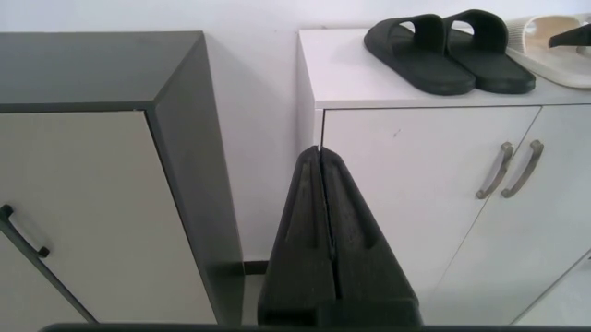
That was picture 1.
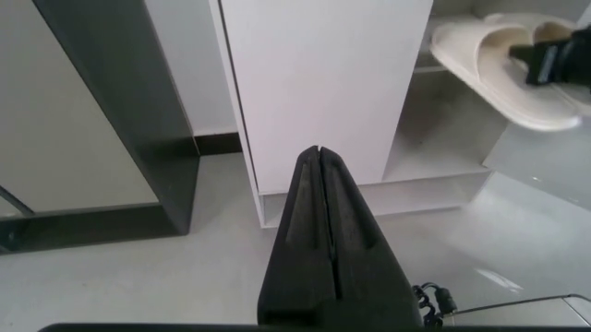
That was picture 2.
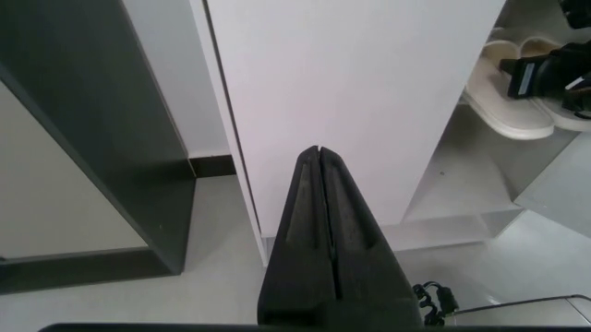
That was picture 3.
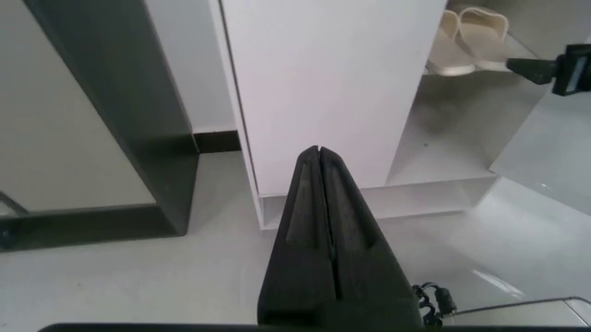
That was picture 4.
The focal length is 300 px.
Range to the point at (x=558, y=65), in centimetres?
36.2
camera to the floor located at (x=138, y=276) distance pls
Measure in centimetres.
60.2
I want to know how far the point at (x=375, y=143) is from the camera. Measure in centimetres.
48.2
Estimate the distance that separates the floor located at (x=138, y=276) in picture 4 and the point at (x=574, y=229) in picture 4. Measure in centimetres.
94.1
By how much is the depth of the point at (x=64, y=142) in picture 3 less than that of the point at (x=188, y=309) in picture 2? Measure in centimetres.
25.4
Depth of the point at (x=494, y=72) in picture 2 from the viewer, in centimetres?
37.9
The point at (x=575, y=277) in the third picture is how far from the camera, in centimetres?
59.4
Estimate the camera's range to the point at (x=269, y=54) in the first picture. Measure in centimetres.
57.2
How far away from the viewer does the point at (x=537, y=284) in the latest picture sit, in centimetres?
59.5
